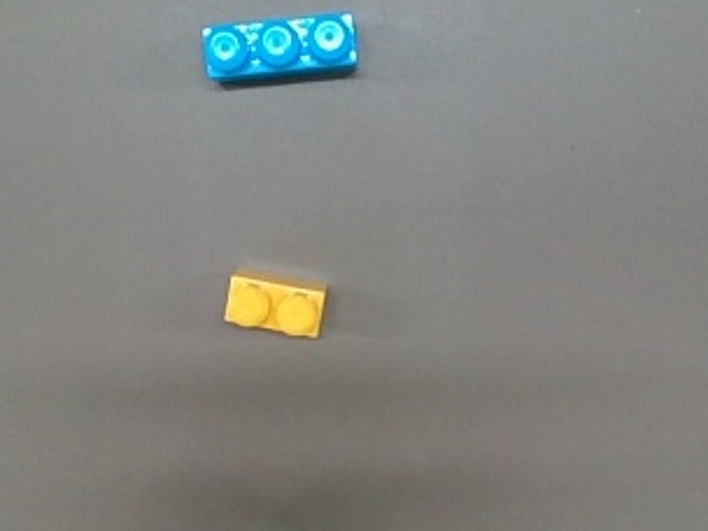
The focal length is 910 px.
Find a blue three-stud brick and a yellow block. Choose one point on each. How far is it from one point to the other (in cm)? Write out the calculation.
Blue three-stud brick: pixel (299, 45), depth ≈ 55.4 cm
Yellow block: pixel (264, 301), depth ≈ 59.2 cm
Offset across the image ≈ 15.8 cm
Depth offset = 59.2 − 55.4 = 3.8 cm
Total distance = √(offset across the image² + depth offset²) = √(15.8² + 3.8²) = 16.3 cm
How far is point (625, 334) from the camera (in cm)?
63.2
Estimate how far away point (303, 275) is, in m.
0.625
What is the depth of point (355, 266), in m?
0.623
